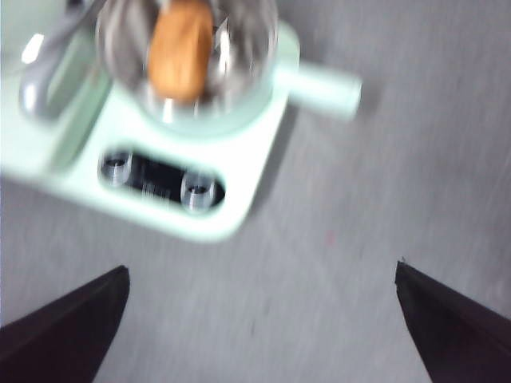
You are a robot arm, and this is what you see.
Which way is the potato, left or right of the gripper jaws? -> left
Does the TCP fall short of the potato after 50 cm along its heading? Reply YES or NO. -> NO
